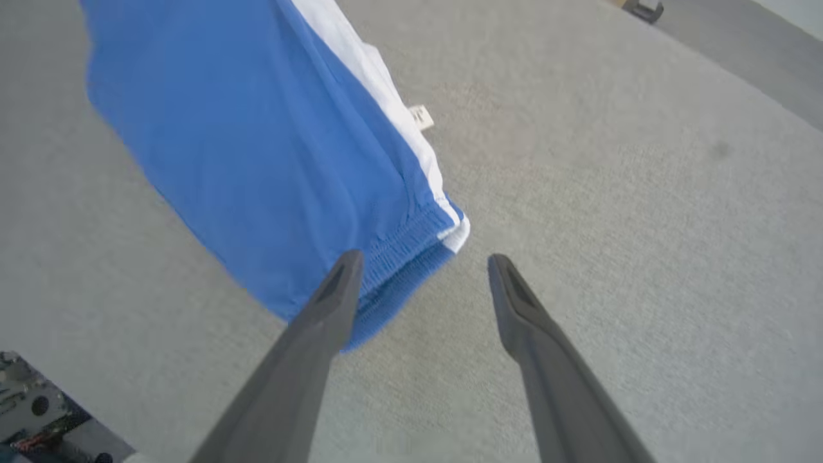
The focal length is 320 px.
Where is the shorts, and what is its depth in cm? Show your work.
Pixel: (256, 148)
Edge pixels: (175, 211), (372, 45)
Apparent size = sqrt((372 - 175)^2 + (211 - 45)^2) = 258 px
True size: about 16.6 cm
Distance = focal length * true size / apparent size = 320 * 16.6 / 258 = 20.6 cm
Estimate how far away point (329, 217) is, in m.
0.178
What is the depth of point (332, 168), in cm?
18.3
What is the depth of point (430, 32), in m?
0.241
